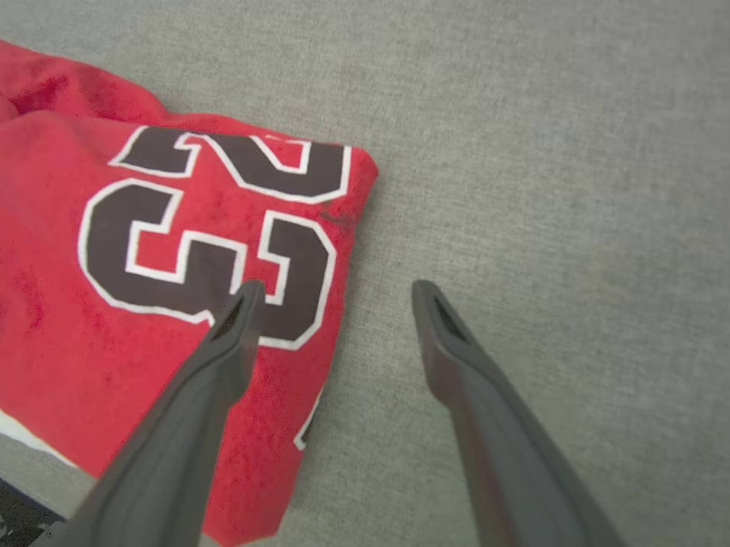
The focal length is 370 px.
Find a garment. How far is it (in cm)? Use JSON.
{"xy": [74, 215], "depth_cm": 12.0}
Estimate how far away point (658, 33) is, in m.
0.154
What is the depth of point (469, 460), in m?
0.072
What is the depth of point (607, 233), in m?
0.136
